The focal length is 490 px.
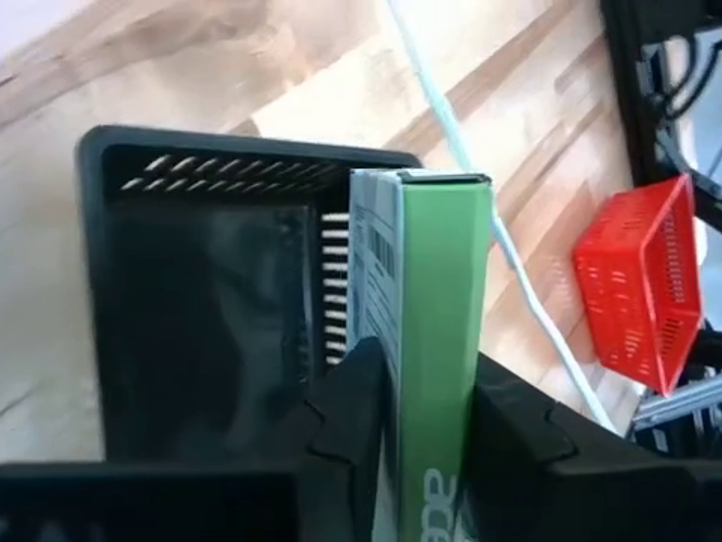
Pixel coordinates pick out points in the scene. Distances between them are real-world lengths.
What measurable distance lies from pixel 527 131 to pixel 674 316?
0.833 ft

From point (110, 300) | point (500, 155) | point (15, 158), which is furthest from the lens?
point (500, 155)

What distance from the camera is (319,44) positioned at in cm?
21.0

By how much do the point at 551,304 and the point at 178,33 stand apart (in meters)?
0.304

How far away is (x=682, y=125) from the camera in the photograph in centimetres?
50.5

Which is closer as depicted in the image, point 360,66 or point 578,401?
point 360,66

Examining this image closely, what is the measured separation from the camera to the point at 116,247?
162 millimetres

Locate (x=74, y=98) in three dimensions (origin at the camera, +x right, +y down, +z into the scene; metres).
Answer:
(-0.089, -0.053, 0.152)

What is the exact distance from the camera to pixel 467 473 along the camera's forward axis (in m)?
0.081

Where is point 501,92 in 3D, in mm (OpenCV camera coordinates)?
(87, -110, 300)

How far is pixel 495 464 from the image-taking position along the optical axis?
6.8cm

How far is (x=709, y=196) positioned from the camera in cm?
41.6

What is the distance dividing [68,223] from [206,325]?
0.058m

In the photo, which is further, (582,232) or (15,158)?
(582,232)

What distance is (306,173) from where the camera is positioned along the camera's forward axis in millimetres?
166

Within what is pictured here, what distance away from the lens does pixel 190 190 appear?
0.162 meters

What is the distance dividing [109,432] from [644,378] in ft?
1.340

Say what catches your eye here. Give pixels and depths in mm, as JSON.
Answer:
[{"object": "flat box", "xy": [429, 325], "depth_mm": 72}]
